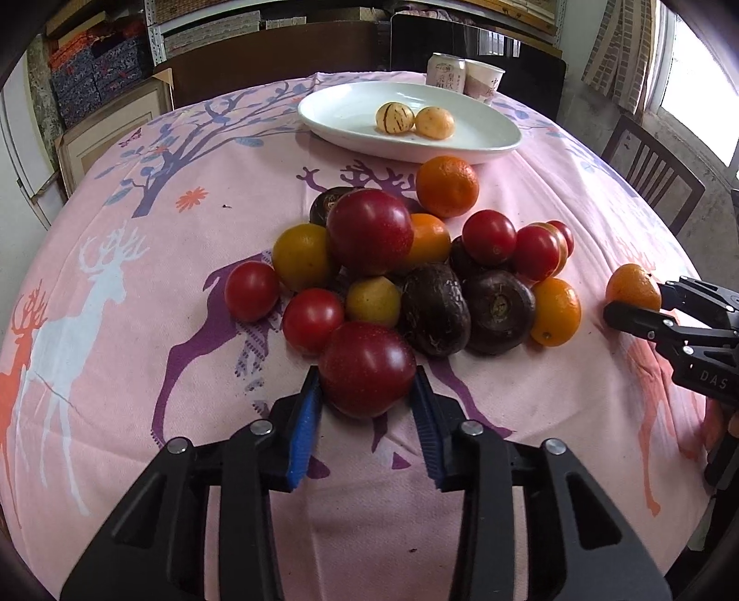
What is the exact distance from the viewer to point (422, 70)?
83.2cm

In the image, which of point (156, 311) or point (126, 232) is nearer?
point (156, 311)

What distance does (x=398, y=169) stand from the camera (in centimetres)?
23.0

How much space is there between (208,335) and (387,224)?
0.110 metres

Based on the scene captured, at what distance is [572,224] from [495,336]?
0.175m

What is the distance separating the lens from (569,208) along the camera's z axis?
21.9 cm

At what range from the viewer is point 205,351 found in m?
0.133

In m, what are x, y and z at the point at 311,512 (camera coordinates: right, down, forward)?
(-0.022, 0.085, 0.093)

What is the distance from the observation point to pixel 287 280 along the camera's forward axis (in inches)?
5.46

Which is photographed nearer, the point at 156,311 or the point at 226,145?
the point at 156,311

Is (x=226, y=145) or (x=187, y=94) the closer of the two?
(x=226, y=145)

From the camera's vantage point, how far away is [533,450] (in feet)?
0.229

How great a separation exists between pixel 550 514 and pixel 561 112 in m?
1.848

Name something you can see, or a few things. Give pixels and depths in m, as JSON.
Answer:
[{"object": "red tomato", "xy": [313, 320], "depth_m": 0.120}, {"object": "dark passion fruit", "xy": [435, 309], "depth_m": 0.113}, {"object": "red plum", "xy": [367, 369], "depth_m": 0.099}]

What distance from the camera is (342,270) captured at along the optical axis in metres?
0.160

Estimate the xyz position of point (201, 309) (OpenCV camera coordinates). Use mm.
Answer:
(-97, 3, 147)

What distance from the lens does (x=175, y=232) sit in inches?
7.17

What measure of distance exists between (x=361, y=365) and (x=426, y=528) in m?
0.077
